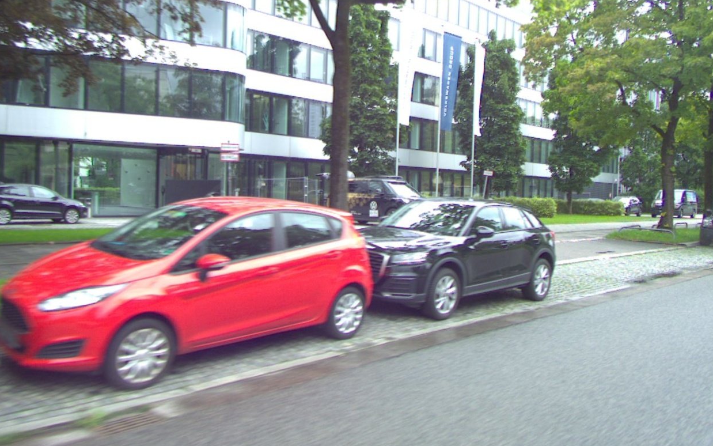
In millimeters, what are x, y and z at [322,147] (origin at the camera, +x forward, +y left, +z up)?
(29906, 1794, 3780)

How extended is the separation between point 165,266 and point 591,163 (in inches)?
1935

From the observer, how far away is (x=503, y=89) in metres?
39.3

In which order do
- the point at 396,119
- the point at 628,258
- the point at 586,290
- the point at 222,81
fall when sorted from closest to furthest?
the point at 586,290 < the point at 628,258 < the point at 222,81 < the point at 396,119

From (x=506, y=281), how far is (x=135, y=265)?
570 cm

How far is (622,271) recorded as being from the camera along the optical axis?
1337 cm

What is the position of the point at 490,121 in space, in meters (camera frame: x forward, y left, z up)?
(41.43, -9.25, 6.84)

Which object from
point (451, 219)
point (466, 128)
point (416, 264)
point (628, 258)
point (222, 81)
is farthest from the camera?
point (466, 128)

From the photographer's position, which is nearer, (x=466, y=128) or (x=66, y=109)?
(x=66, y=109)

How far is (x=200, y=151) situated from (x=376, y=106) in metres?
9.02

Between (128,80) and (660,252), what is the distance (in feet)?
75.8

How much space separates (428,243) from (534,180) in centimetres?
4960

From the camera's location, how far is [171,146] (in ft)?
85.5

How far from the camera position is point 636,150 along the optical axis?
2463 inches

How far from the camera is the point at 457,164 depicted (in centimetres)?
4499

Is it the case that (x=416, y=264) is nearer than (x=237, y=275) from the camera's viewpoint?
No

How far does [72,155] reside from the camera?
2329 centimetres

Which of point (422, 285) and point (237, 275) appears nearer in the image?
point (237, 275)

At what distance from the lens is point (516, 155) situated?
4036 centimetres

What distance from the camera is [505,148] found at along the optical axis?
39.3 m

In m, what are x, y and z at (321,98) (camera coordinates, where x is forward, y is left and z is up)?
(34.15, 2.15, 7.18)

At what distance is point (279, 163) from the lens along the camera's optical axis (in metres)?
32.9

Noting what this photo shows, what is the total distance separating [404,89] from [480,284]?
2181cm
